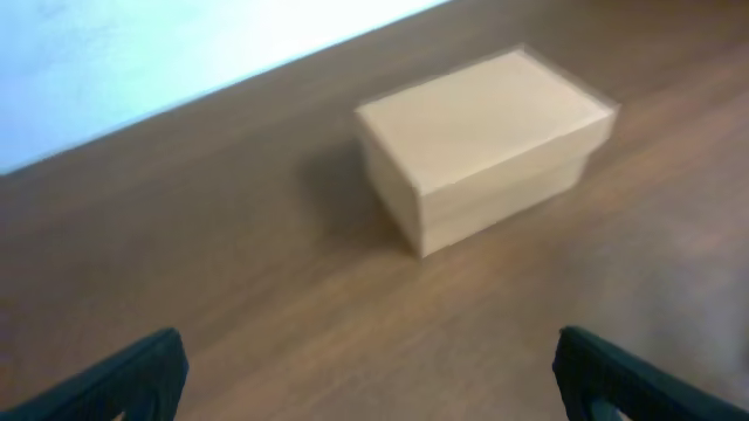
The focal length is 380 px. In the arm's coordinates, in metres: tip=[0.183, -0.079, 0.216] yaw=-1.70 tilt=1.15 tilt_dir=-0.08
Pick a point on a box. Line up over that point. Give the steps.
Box: pixel (482, 138)
Where the gripper would land: below the picture
Error right in the picture ≈ 0.080 m
Error up in the picture ≈ 0.223 m
Picture right, in the arm's axes = (cos(yaw), sin(yaw)) = (cos(-1.70), sin(-1.70)) = (-0.129, -0.992)
Picture up, in the arm's axes = (-sin(yaw), cos(yaw)) = (0.992, -0.129)
Move = error right × picture right + error up × picture up = 0.080 × (-0.129, -0.992) + 0.223 × (0.992, -0.129) = (0.211, -0.108) m
Goal = tip + move = (0.183, -0.079) + (0.211, -0.108) = (0.394, -0.187) m
Length of the move = √(0.211² + (-0.108)²) = 0.237 m
Already lined up (within 0.02 m)? 0.237 ≥ 0.02, so no
